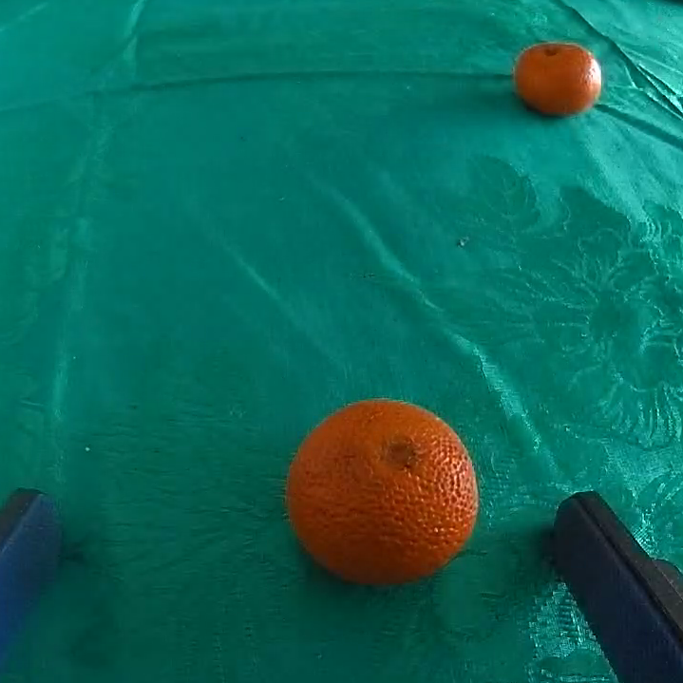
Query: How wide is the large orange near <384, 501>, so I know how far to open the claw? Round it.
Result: Around 3 centimeters, I'd say.
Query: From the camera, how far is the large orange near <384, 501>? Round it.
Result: Roughly 9 centimeters.
